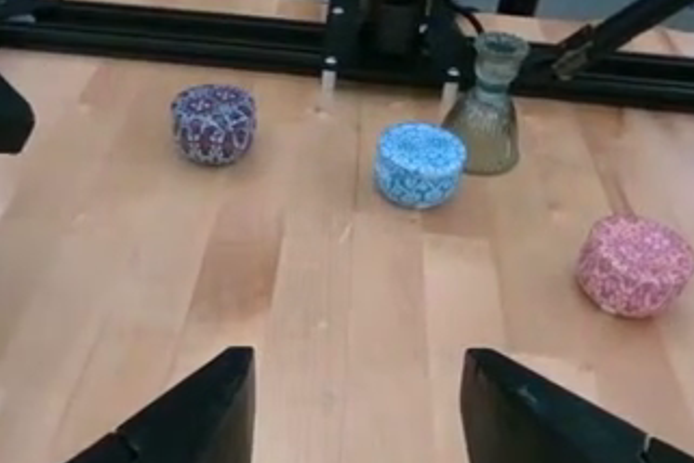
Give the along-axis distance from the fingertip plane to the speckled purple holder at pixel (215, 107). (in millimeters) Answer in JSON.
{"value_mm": 428}
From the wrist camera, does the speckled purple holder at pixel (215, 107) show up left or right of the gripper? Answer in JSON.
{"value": "left"}
